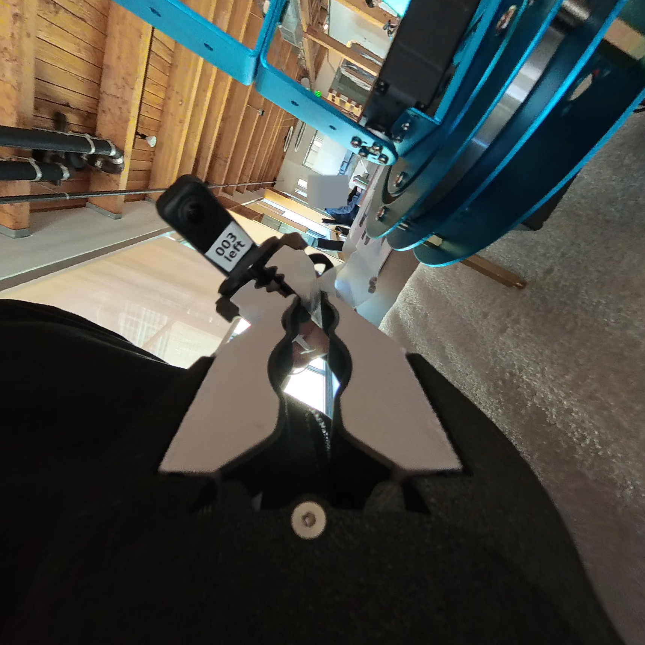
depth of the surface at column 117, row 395 Maybe 0.269 m.
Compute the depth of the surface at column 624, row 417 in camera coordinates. I'd say 0.086 m.
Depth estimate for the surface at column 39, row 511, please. Roughly 0.184 m from the viewpoint.
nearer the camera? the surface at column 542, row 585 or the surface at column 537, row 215 The surface at column 542, row 585, it seems.
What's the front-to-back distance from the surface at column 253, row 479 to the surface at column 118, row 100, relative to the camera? Looks like 2.835 m.
